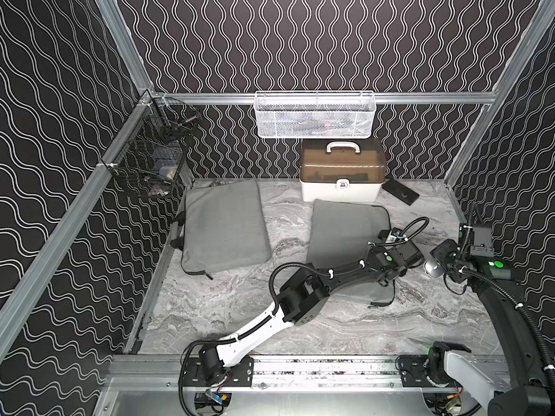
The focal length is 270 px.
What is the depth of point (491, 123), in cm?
100.4
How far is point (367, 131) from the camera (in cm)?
93.1
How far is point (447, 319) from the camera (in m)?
0.855
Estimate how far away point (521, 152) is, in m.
0.852
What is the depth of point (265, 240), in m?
1.006
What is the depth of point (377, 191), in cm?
108.6
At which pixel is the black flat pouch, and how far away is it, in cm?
(402, 193), 115.5 cm
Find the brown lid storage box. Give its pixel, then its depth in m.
(342, 170), 1.129 m
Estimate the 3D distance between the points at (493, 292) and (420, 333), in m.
0.395
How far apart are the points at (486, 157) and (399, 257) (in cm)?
59.7
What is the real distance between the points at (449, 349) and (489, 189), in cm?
63.3
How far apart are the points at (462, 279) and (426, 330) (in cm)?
22.5
